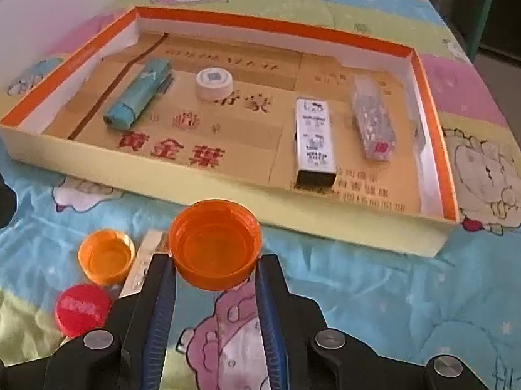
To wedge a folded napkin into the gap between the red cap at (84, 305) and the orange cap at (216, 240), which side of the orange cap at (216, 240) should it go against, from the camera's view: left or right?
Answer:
left
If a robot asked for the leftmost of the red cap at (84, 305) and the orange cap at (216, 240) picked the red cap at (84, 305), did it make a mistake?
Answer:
no
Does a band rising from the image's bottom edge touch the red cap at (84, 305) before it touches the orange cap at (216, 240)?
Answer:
yes
